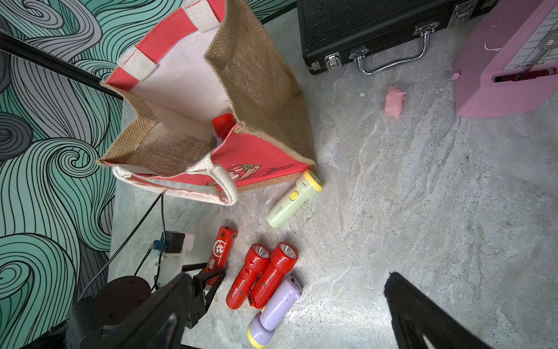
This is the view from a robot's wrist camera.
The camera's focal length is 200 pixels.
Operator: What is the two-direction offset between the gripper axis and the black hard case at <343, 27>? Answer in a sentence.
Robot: In the gripper's own frame, pointing the fingers straight at the black hard case at <343, 27> calls for a shift of 10.3 cm right and 14.7 cm up.
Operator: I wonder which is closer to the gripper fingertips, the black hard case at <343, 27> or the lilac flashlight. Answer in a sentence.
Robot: Of the lilac flashlight and the black hard case, the fingertips are closer to the lilac flashlight.
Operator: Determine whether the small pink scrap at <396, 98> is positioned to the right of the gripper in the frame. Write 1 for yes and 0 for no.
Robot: 1
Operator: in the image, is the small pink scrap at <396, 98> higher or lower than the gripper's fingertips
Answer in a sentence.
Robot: The small pink scrap at <396, 98> is higher in the image.
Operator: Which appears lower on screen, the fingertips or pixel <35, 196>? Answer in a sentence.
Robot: In the photo, the fingertips appear lower than pixel <35, 196>.
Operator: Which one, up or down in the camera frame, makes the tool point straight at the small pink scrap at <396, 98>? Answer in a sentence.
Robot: In the camera picture, the vertical way to aim at the small pink scrap at <396, 98> is up.
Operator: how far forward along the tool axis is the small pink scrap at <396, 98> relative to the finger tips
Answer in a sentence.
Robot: To be level with the small pink scrap at <396, 98>, the gripper must still advance 28.0 cm.
